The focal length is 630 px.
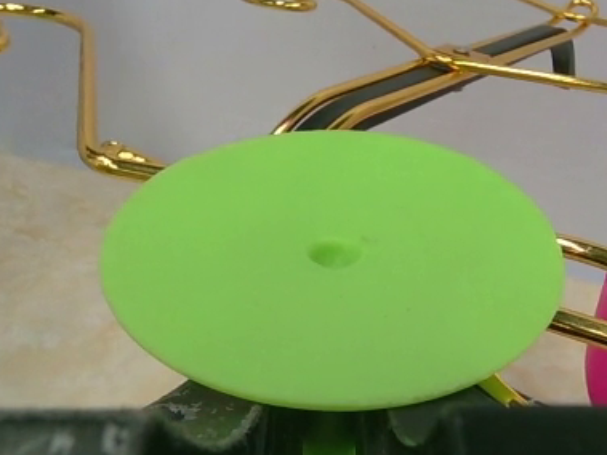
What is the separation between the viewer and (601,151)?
0.562 meters

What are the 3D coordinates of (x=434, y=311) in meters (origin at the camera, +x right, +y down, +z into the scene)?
(0.020, 0.013, 0.094)

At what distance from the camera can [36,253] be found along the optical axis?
23.99 inches

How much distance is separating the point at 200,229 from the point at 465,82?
160 mm

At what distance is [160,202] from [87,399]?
385 mm

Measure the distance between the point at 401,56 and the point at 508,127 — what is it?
0.122 metres

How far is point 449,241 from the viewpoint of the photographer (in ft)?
0.351

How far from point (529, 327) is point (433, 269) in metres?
0.018

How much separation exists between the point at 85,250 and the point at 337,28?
0.322 meters

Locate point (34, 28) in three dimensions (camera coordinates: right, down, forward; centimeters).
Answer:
(-30.5, -22.7, 72.6)

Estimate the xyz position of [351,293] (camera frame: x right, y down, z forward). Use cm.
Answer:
(0.8, 1.0, 9.8)

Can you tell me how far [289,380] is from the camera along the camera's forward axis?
8.4 centimetres

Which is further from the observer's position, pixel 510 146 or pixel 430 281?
pixel 510 146

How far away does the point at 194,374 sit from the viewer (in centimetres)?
8.5

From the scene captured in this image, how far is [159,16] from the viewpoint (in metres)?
0.664

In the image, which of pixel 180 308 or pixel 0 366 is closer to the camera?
pixel 180 308

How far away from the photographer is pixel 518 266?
101 millimetres

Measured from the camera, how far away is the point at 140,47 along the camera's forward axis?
689mm

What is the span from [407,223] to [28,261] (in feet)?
1.827

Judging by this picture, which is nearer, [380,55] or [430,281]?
[430,281]

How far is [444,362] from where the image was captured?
0.085 m

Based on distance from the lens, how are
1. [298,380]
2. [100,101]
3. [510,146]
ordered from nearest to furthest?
[298,380]
[510,146]
[100,101]

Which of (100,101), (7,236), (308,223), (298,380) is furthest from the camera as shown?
(100,101)
